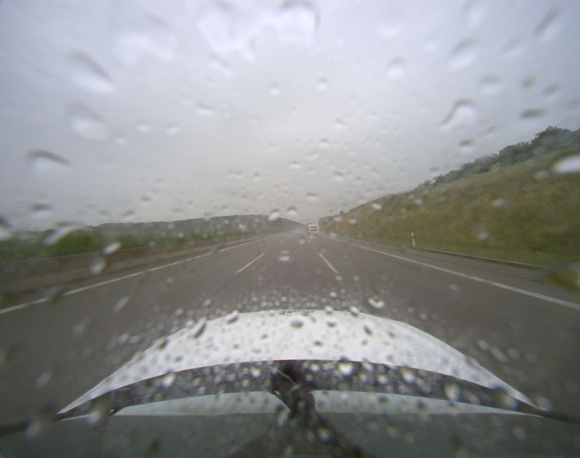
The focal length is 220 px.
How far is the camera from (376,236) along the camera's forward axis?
32076 mm

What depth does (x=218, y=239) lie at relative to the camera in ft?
63.7

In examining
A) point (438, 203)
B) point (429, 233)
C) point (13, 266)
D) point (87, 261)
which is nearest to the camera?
point (13, 266)

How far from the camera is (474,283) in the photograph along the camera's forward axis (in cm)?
570

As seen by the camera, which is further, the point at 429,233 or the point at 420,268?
the point at 429,233

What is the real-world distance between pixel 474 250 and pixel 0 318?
54.8ft

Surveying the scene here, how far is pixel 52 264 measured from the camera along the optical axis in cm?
636

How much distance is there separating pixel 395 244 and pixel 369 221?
27757mm

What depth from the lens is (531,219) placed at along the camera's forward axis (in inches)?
484

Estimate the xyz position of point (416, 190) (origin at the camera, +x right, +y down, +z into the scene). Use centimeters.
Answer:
(2673, -798, 4744)

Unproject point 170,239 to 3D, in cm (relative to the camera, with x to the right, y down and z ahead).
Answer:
(-794, 75, 1395)

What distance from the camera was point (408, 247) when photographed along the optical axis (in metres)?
16.8

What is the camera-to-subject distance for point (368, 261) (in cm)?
992

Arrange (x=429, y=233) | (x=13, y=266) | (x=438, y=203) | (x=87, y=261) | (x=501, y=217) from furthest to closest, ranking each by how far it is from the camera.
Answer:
1. (x=438, y=203)
2. (x=429, y=233)
3. (x=501, y=217)
4. (x=87, y=261)
5. (x=13, y=266)

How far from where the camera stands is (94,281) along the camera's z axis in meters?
6.88

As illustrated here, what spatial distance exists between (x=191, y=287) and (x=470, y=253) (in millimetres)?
13402

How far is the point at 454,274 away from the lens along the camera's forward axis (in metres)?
6.91

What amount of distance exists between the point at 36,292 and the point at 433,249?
1771 centimetres

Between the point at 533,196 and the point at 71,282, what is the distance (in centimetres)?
2438

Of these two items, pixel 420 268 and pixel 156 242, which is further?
pixel 156 242

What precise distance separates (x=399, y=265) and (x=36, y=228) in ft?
40.2

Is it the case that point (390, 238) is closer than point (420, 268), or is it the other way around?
point (420, 268)

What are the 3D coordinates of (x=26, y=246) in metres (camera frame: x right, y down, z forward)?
(-7.77, 0.55, 6.31)
